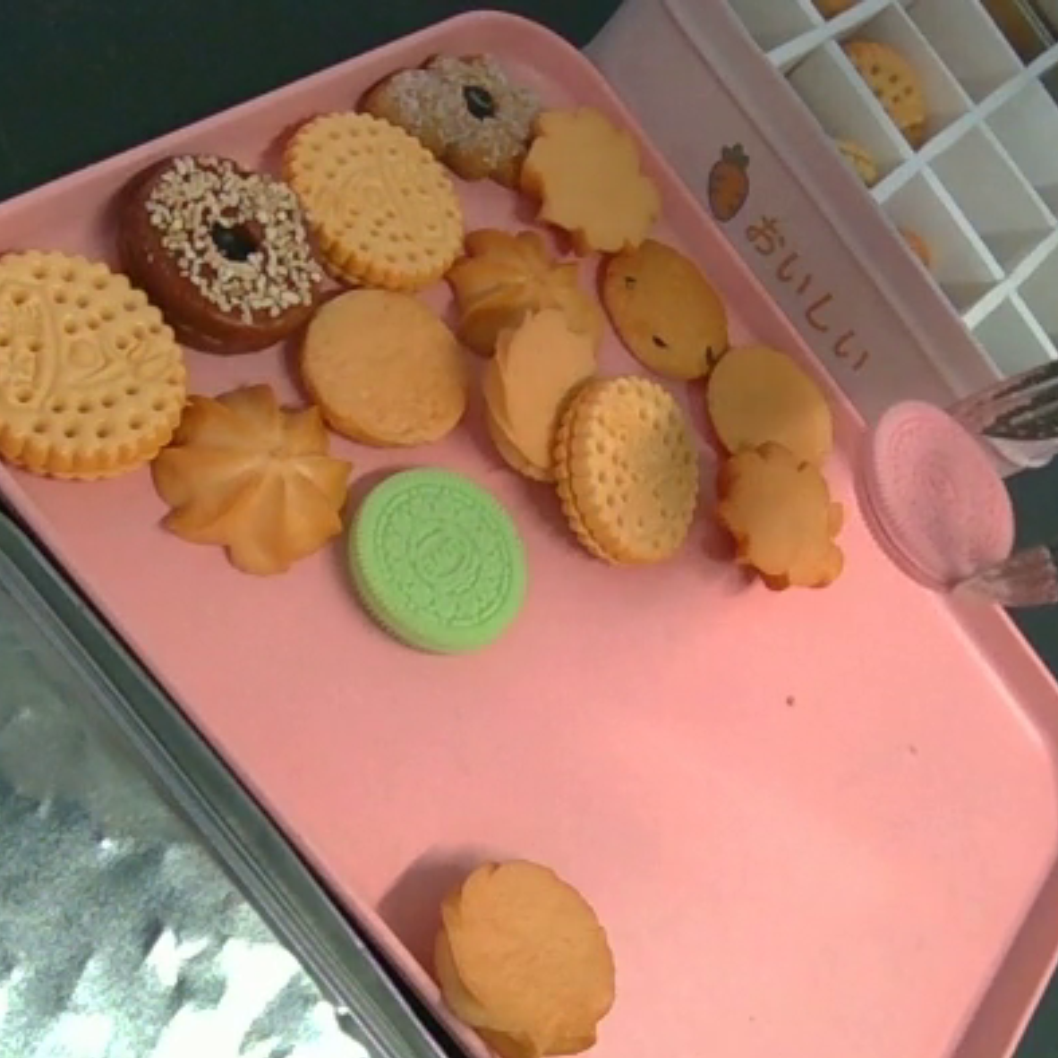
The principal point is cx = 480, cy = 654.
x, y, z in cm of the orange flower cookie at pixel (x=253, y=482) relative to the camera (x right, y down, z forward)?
[-4.6, -3.5, 23.9]
